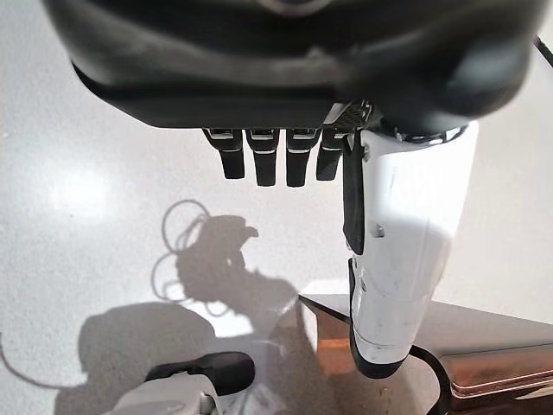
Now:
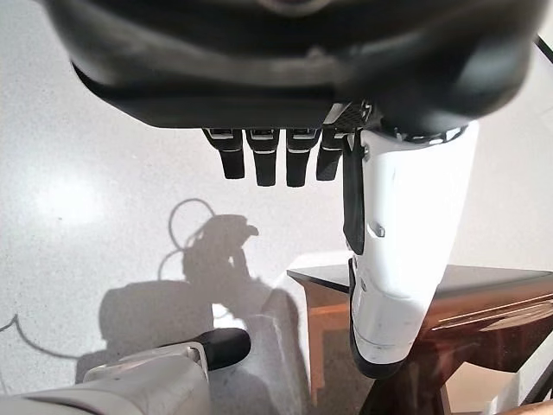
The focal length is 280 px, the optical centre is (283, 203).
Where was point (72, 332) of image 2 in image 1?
[68, 339]
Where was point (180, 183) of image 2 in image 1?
[198, 191]
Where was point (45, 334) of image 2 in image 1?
[39, 337]
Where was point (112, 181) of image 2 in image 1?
[130, 182]
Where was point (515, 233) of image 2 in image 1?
[542, 280]
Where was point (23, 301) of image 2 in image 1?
[22, 299]
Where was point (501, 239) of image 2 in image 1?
[528, 285]
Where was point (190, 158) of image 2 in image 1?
[212, 166]
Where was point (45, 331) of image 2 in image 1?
[40, 334]
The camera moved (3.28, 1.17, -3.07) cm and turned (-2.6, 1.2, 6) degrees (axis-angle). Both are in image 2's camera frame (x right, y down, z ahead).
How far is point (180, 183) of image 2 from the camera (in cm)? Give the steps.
Same point in image 1: (198, 191)
Lens distortion: small
With the camera's turn undone = (198, 191) rotated by (2.6, -1.2, -6) degrees = (190, 187)
Shift in x = 190 - 180 = 10 px
Pixels from centre = 190 - 283 = -93 px
Depth = (focal length * move right - pixels from centre * move ahead) / shift = (280 * 3.28 - (-93) * (-3.07)) / 10 = (918.4 - 285.51) / 10 = 632.89 / 10 = 63.3 cm
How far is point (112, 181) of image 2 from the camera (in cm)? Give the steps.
Same point in image 1: (130, 182)
Lens distortion: small
With the camera's turn undone = (130, 182) rotated by (2.6, -1.2, -6) degrees = (120, 186)
Shift in x = 120 - 112 = 8 px, too small to triangulate
Depth ~ 59.3 cm
